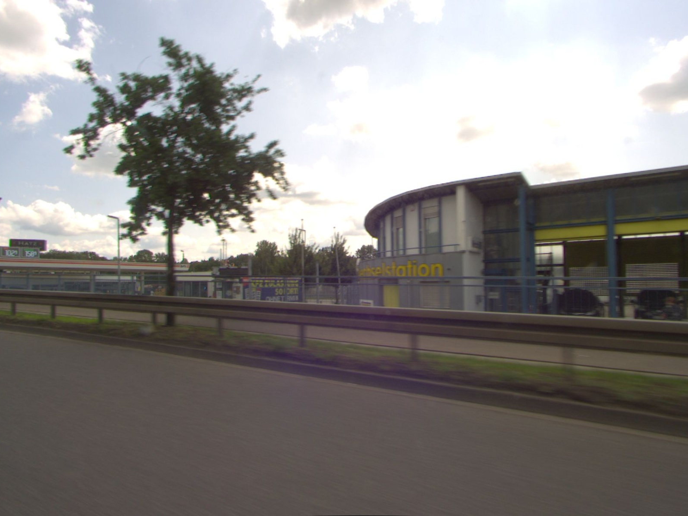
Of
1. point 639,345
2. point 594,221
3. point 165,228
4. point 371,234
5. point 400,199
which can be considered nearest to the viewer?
point 639,345

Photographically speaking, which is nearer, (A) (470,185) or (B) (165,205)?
(B) (165,205)

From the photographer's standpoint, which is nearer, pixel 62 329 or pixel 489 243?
pixel 62 329

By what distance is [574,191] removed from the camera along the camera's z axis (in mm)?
17933

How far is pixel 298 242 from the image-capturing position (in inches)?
1351

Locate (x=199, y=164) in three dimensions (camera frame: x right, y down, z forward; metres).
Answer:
(-3.24, -2.02, 9.66)

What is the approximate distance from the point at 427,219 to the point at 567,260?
41.1 feet

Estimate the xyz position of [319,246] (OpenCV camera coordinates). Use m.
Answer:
(-1.98, -0.89, 34.35)

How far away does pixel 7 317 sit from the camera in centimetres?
1108

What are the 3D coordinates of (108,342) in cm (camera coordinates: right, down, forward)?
(-461, 160, 841)

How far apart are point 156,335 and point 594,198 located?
57.1 ft

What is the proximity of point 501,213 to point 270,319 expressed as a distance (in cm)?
1645

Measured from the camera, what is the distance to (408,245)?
21437 millimetres

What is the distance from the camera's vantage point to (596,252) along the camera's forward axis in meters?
26.2

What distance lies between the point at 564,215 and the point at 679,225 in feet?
13.3

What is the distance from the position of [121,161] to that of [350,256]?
1206 inches

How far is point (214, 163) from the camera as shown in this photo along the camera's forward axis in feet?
30.3

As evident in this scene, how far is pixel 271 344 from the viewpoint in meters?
7.04

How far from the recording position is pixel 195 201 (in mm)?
11653

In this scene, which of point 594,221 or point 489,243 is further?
point 489,243

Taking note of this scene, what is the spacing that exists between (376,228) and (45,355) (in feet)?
68.1

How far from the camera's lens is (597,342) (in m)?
4.38

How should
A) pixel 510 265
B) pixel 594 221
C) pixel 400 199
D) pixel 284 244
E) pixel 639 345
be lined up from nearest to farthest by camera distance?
pixel 639 345 → pixel 594 221 → pixel 510 265 → pixel 400 199 → pixel 284 244
